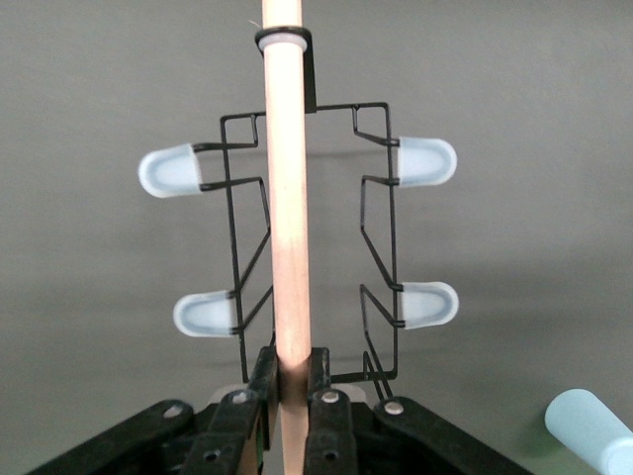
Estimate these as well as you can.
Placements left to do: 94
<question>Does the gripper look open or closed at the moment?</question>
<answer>It looks closed around the wooden rod.</answer>
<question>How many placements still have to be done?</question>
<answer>There are 94 placements left to do.</answer>
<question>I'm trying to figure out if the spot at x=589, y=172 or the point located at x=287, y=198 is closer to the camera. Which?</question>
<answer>point located at x=287, y=198</answer>
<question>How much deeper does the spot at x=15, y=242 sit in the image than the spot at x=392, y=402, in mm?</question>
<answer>301</answer>
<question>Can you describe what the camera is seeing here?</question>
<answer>A black wire rack with four translucent white tips stands on a plain grey surface, and a pale wooden rod runs down the middle of the view. Black gripper fingers reach in from the bottom edge around the rod. A pale blue rounded object sits near the lower right corner.</answer>
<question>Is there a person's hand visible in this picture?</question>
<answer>No, there is no hand in view.</answer>
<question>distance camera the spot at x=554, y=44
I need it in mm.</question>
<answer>412</answer>
